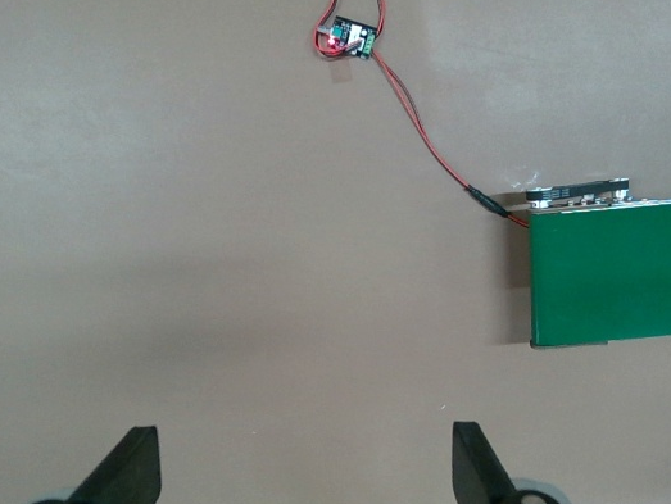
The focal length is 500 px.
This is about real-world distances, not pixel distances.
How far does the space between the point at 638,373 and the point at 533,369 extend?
0.134 metres

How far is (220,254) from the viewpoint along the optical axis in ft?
2.006

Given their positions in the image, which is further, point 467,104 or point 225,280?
point 225,280

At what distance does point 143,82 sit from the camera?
57.5cm

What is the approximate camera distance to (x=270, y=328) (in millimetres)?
628

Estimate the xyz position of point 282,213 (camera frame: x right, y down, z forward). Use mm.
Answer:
(-63, -46, 600)

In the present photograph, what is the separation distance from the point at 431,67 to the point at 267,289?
1.072ft

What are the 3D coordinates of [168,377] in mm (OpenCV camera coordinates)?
(-216, 163, 644)

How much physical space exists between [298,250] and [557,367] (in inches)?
14.15

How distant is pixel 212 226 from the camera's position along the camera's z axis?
605mm

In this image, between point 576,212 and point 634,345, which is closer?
point 576,212

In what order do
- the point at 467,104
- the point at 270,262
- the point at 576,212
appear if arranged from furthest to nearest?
the point at 270,262
the point at 467,104
the point at 576,212

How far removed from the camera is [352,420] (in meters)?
0.648

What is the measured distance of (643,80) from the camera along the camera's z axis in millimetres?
558

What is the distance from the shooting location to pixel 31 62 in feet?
1.885

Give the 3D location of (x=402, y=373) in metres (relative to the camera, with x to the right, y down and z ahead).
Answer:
(0.085, 0.155, 0.634)

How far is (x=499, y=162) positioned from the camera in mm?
581

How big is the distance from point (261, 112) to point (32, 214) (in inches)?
12.18

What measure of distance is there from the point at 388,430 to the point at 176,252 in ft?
1.162

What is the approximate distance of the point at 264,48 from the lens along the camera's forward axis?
56.5 centimetres

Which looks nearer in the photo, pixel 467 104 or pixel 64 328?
pixel 467 104

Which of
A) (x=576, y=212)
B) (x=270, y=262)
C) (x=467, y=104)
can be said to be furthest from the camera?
(x=270, y=262)

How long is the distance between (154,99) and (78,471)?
50.4 cm
